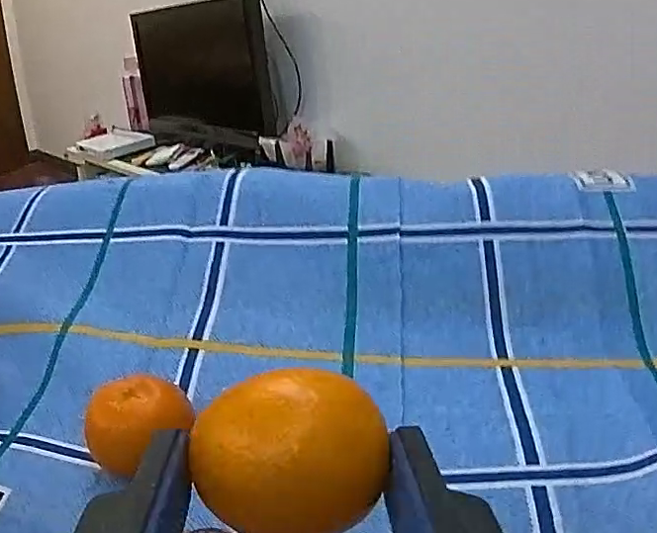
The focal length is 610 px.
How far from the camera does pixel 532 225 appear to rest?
0.322m

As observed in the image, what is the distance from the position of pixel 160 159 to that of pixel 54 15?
5.999ft

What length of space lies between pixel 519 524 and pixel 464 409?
6.9cm

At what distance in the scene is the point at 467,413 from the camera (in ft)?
0.828

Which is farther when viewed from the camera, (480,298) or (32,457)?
(480,298)

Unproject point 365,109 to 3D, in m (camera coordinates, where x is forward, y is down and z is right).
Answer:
(1.655, -0.437, 0.106)

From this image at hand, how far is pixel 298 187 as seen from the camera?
0.368 meters

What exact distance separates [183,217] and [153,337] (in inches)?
3.53

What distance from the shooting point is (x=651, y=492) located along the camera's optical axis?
0.189 meters

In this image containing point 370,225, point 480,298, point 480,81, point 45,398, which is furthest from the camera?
point 480,81

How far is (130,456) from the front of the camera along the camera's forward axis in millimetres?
217

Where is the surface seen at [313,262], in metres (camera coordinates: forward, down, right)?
(0.336, -0.002, -0.008)

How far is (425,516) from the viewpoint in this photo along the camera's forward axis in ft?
0.290

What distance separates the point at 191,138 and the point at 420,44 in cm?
97.5

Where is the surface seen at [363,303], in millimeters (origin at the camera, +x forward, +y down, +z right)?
(320, 19, 19)

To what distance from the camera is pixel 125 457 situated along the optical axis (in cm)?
21.8

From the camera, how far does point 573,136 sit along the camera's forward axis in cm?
122.7

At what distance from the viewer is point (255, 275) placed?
336mm

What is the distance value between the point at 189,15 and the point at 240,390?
1.995 meters

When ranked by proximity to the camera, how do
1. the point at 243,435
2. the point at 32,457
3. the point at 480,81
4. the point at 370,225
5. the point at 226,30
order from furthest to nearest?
the point at 226,30 > the point at 480,81 > the point at 370,225 > the point at 32,457 > the point at 243,435

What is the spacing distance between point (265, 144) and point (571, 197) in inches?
56.37

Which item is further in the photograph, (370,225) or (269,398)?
(370,225)

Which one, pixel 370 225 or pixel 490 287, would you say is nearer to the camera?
pixel 490 287
